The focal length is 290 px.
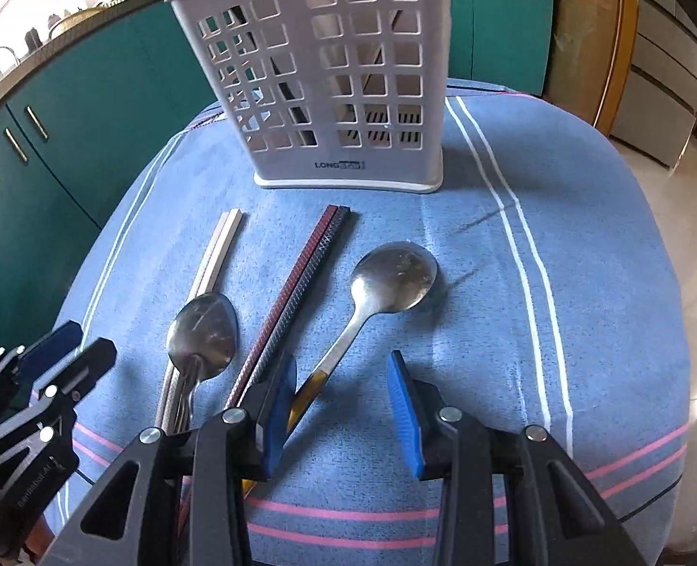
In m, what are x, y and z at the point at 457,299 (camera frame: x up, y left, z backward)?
(-0.008, -0.055, -0.142)

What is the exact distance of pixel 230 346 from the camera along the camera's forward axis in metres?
0.143

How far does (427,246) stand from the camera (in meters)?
0.160

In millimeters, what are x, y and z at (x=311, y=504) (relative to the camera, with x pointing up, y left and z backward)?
(-97, 16, -101)

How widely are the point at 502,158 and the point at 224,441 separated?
9.42 inches

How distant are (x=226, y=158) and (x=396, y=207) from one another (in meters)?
0.169

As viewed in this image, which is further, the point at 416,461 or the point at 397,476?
the point at 397,476

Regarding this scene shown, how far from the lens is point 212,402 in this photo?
0.427 ft

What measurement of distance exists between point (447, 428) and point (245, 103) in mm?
190

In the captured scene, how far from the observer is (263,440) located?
70 millimetres

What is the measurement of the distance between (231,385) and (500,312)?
142mm

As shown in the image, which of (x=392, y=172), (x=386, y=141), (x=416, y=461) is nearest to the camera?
(x=416, y=461)

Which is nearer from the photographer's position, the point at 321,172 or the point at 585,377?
the point at 585,377

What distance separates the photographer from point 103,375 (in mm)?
109

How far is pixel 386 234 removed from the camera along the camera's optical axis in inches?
6.59

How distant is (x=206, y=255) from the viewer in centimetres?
17.5

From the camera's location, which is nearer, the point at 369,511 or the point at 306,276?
the point at 369,511

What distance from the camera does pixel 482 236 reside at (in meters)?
0.157

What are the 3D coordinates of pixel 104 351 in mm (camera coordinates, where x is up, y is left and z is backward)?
(-36, 128, -111)

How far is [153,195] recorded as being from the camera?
0.233 metres

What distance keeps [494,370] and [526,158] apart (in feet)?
0.556

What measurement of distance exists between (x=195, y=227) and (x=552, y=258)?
0.800ft

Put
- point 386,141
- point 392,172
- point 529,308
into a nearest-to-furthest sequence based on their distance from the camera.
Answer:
point 529,308 < point 386,141 < point 392,172
